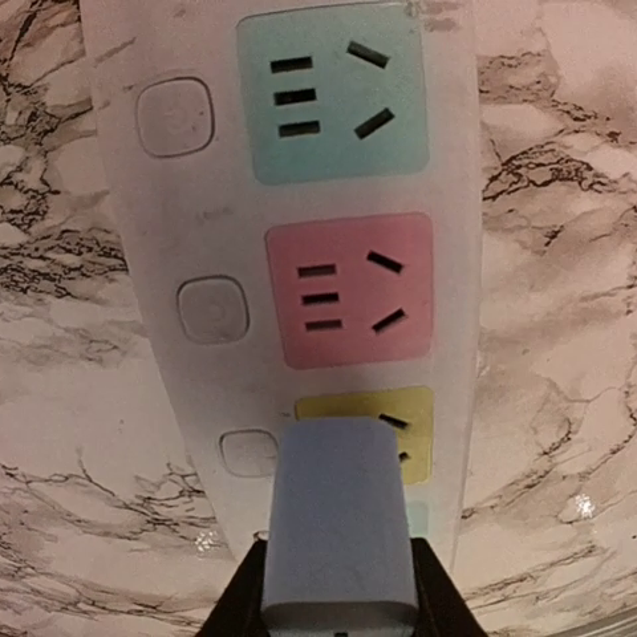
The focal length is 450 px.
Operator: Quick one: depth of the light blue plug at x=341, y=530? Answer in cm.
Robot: Approx. 7.6 cm.
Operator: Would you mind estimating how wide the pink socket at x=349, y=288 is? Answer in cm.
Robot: Approx. 3.4 cm.
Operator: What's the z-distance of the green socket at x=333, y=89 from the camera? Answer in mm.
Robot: Approx. 74 mm.
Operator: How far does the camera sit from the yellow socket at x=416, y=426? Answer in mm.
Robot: Approx. 111 mm.
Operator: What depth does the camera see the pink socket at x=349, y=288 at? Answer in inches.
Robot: Approx. 3.6 in.
